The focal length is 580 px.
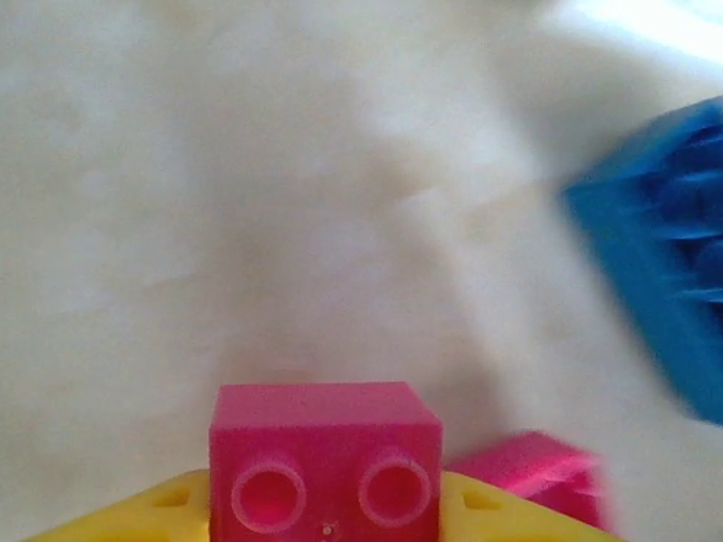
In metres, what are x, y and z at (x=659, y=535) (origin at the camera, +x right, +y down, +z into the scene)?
(0.073, 0.065, 0.143)

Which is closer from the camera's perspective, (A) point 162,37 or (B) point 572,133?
(A) point 162,37

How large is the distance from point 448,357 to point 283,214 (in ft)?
0.156

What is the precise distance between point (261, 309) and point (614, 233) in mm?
74

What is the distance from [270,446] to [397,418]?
0.016 m

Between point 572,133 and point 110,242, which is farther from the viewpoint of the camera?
point 572,133

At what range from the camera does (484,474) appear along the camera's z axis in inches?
4.55

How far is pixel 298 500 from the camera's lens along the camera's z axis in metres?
0.067

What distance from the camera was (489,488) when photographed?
0.084m

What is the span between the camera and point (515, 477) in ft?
0.360

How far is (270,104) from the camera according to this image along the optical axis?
11.6 cm

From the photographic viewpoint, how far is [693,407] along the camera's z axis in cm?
13.5

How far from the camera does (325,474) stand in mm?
70

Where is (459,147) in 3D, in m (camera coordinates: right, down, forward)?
(0.021, -0.027, 0.128)

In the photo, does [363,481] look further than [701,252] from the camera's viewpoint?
No

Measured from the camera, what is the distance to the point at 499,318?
13.1 cm
